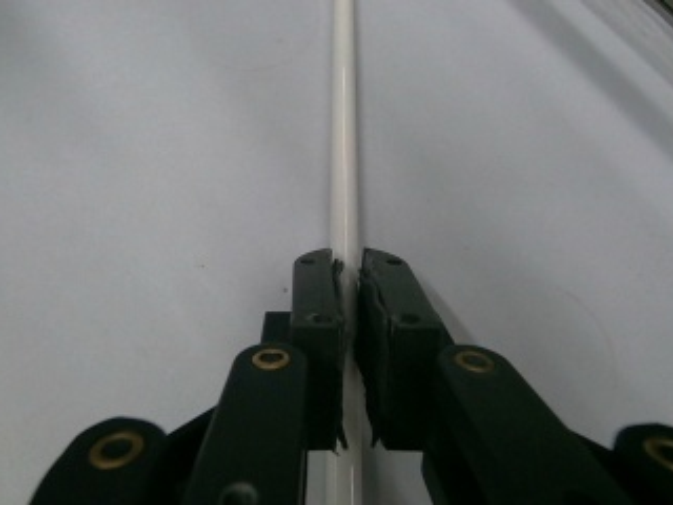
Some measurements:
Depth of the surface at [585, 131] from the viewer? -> 12.7 cm
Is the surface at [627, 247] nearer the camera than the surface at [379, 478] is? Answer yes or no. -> no
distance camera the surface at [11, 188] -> 11.6 cm
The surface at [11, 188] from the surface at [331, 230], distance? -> 8.7 cm
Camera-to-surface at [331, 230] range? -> 11.2 cm
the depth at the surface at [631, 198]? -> 12.3 cm
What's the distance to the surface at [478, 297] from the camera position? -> 11.4 cm
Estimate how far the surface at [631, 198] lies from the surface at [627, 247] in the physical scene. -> 1.3 cm
